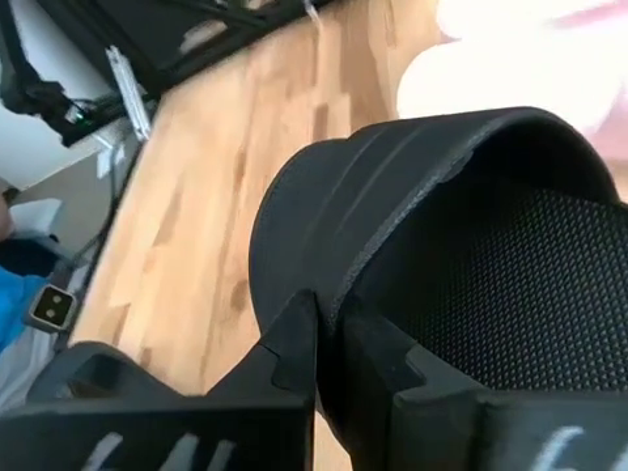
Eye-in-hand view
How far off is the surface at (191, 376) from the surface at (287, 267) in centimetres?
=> 27.8 cm
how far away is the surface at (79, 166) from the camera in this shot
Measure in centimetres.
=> 329.5 cm
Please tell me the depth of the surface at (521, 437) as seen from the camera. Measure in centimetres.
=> 3.6 cm
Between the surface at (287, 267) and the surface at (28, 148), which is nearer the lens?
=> The surface at (287, 267)
